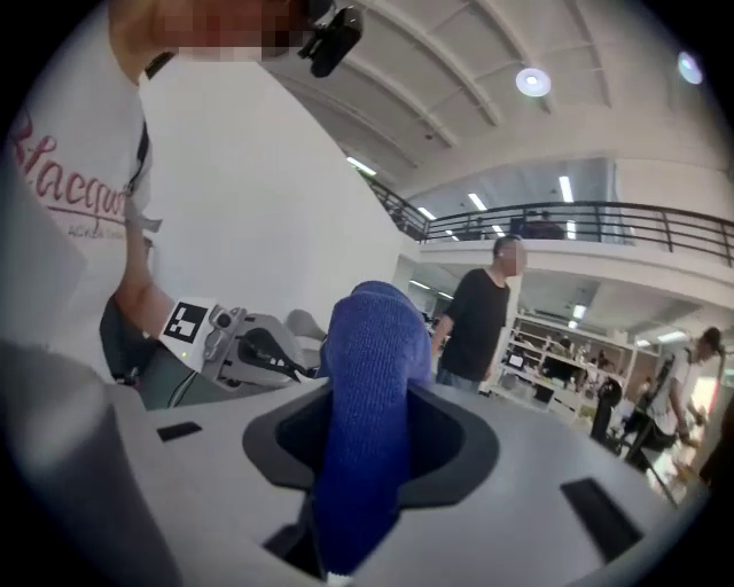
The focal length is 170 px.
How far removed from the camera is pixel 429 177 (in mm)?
4738

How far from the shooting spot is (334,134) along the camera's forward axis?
4936mm

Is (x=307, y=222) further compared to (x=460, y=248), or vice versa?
(x=460, y=248)

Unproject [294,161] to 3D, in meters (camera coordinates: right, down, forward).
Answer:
(-0.746, -1.293, 1.366)

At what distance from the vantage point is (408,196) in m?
5.47

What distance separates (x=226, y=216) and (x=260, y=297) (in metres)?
0.80

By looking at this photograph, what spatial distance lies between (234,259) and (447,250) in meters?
3.70

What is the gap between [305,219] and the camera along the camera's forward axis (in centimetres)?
155.4

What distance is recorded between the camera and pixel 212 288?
1.22m

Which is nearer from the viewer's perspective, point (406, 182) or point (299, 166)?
point (299, 166)

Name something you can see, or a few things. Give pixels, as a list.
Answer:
- cloth (368, 394)

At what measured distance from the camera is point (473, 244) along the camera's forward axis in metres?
3.01

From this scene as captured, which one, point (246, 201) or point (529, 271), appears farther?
point (529, 271)

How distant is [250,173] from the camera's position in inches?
46.43

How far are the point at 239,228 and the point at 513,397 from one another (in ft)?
13.20

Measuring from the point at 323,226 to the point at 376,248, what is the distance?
27.13 inches

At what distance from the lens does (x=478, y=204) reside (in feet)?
17.06

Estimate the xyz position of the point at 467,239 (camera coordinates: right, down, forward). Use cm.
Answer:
(229.1, -129.2, 369.8)
